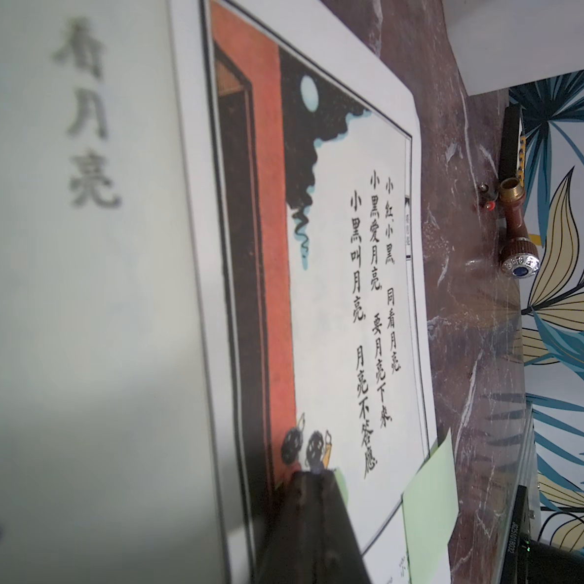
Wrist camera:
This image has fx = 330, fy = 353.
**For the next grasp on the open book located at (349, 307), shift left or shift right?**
For the open book located at (349, 307), it's right.

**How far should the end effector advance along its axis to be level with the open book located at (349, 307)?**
Approximately 1.8 in.

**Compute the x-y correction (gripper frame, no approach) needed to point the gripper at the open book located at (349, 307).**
Go 0.6 in right and 1.1 in up.

